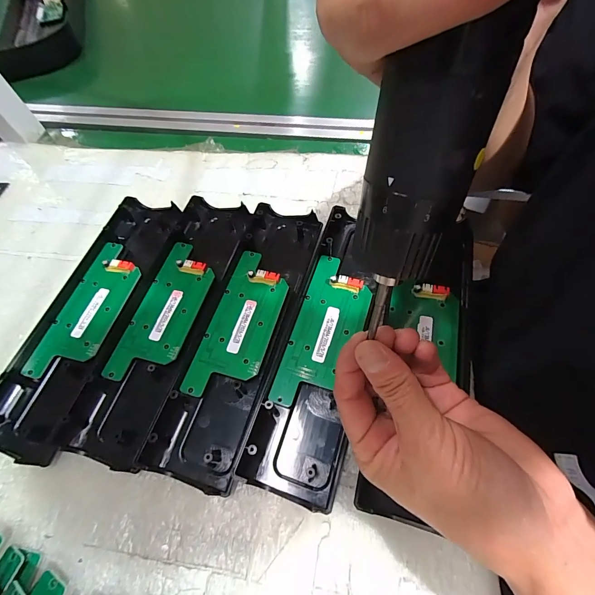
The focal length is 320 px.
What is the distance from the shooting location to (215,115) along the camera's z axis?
447mm

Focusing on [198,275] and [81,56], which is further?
[81,56]

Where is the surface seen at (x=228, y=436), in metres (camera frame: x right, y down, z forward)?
(-0.051, 0.104, 0.240)

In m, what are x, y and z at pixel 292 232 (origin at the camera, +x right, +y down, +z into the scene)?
(-0.005, -0.066, 0.327)

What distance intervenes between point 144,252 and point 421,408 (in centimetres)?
29.0

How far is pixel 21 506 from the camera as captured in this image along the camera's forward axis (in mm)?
229

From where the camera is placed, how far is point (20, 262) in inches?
13.37

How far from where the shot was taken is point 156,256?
31.8 cm

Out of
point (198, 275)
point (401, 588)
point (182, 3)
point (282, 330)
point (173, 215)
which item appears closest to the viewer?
point (401, 588)

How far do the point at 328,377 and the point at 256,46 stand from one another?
1.195 metres

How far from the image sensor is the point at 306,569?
7.93 inches

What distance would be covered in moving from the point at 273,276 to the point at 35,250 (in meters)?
0.267

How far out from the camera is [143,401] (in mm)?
252

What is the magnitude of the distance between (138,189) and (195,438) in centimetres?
28.5

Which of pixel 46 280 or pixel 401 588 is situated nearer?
pixel 401 588

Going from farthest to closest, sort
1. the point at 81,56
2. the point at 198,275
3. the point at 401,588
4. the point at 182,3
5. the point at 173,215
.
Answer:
1. the point at 182,3
2. the point at 81,56
3. the point at 173,215
4. the point at 198,275
5. the point at 401,588

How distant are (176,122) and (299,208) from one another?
245mm

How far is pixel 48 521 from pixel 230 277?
0.218 meters

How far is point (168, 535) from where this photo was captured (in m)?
0.213

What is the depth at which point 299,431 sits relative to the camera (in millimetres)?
235

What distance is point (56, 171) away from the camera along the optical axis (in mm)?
401

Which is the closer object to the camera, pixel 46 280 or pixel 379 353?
pixel 379 353

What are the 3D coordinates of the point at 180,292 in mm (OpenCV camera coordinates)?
(-106, -5, 293)
